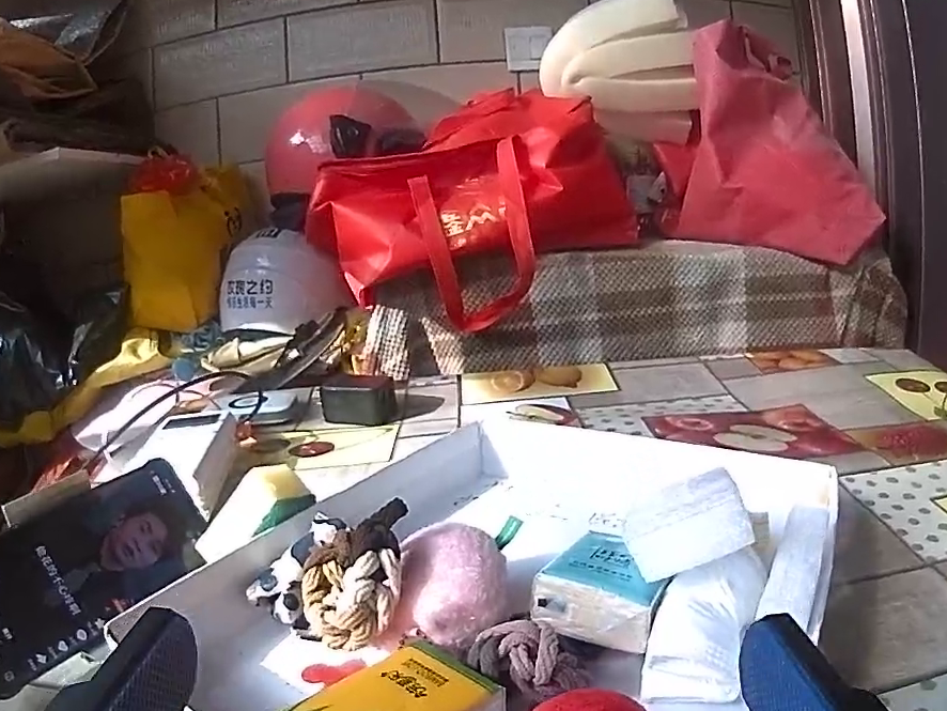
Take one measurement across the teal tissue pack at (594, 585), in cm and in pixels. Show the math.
Physical size: about 4.9 cm
Opposite edges: (542, 569), (657, 605)
Apparent size = sqrt((657 - 542)^2 + (605 - 569)^2) = 121 px
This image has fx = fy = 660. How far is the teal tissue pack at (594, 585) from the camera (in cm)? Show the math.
Distance from the camera = focal length * physical size / apparent size = 660 * 4.9 / 121 = 26.7 cm
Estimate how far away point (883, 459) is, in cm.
43.0
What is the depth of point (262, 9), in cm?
98.4
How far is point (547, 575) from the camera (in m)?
0.262
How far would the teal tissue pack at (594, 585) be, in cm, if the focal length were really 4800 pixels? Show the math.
Distance from the camera = focal length * physical size / apparent size = 4800 * 4.9 / 121 = 194.4 cm
